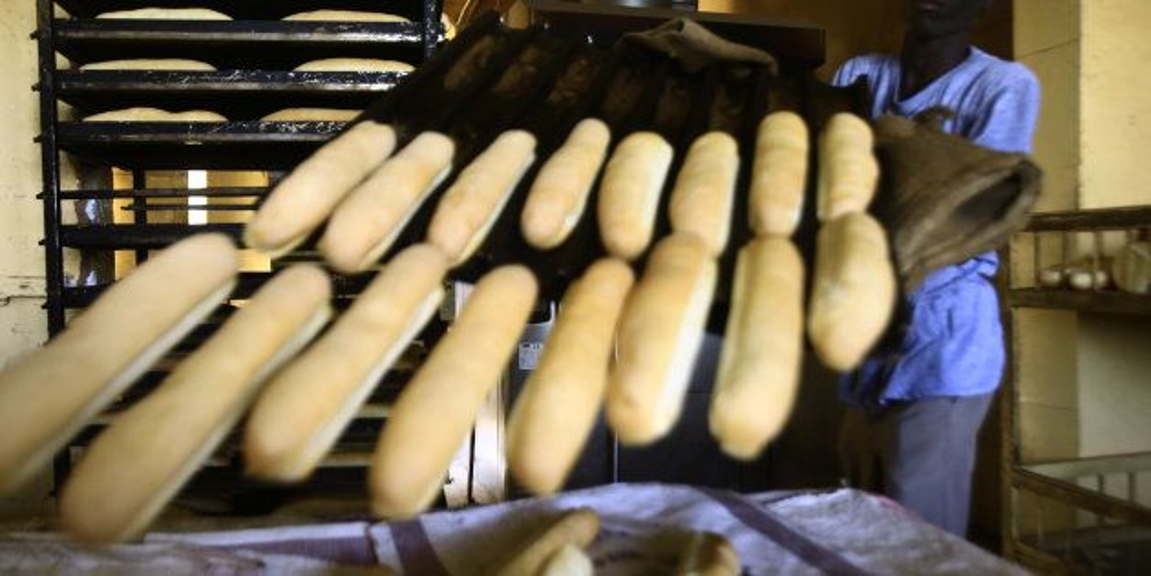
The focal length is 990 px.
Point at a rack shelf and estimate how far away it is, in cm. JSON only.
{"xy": [242, 42], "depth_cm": 202.3}
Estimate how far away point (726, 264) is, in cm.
89.5
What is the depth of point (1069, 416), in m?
2.415
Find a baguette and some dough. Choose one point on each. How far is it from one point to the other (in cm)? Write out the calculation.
Baguette: pixel (189, 412), depth ≈ 78.7 cm
Dough: pixel (156, 116), depth ≈ 201.1 cm
Difference across the image ≈ 70.2 cm
Depth difference = 201.1 − 78.7 = 122.4 cm
Total distance = √(difference across the image² + depth difference²) = √(70.2² + 122.4²) = 141.1 cm
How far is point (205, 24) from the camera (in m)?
1.980
